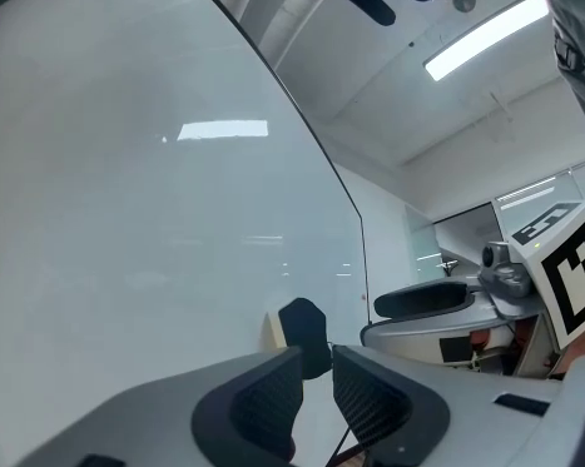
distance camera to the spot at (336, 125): 222.8 cm
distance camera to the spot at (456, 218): 229.6 cm
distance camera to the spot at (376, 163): 250.1 cm
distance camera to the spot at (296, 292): 31.4 cm
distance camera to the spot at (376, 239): 156.4 cm
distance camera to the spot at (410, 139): 234.7 cm
